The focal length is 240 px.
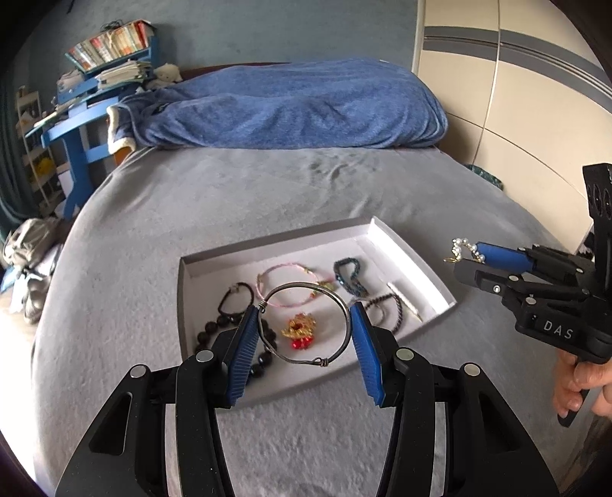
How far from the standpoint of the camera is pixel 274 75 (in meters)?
0.812

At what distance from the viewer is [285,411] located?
179 mm

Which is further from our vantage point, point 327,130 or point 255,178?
point 327,130

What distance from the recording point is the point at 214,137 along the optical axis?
716 mm

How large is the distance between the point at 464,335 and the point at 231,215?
41.3 centimetres

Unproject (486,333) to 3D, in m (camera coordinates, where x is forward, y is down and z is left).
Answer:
(0.238, 0.110, -0.246)

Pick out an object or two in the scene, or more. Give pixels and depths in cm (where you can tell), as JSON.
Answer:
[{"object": "tray", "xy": [406, 249], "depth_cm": 31.2}, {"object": "wire bangle", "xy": [305, 323]}]

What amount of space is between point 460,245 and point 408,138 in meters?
0.826

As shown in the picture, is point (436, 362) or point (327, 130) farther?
point (327, 130)

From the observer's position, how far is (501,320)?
25.1 cm

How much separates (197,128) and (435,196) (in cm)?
79.0

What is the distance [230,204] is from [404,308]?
0.353 m

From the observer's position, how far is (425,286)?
0.284 metres

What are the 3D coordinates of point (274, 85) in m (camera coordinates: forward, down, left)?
(0.809, -0.709, 0.136)

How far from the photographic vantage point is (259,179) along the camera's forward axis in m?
0.521

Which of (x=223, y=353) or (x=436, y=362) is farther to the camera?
(x=436, y=362)

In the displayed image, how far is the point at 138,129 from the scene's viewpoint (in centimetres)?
58.8

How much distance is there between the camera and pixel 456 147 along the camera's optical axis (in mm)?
1292
